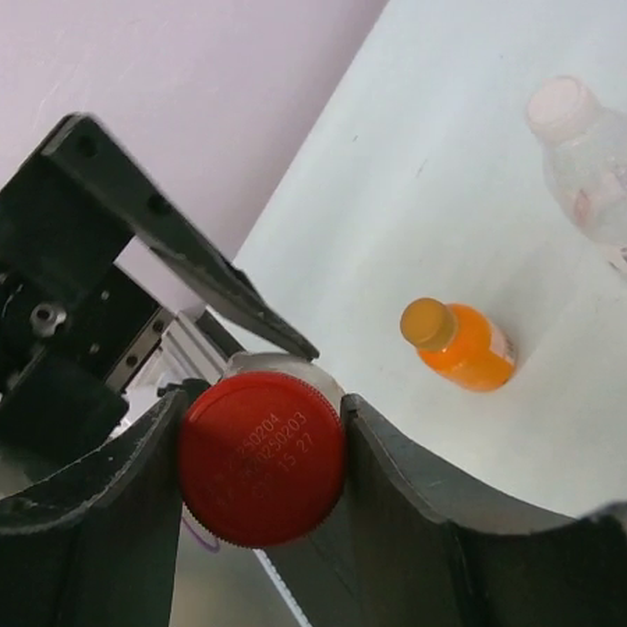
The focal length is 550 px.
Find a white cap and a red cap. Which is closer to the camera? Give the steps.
White cap: at (562, 107), depth ≈ 28.0 cm
Red cap: at (261, 438), depth ≈ 12.1 cm
Comparison: 12.1 < 28.0
Closer: red cap
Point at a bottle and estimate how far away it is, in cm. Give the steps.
Location: (456, 340)
Edge pixels: (438, 373), (478, 312)
Span in pixels = √((478 − 438)² + (373 − 312)²) = 73 px
Actual span ≈ 5.9 cm
Depth = focal length × actual span / span in pixels = 550 × 5.9 / 73 = 44.5 cm
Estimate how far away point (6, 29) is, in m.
0.637
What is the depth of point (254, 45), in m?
0.791
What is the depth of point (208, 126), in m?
0.814
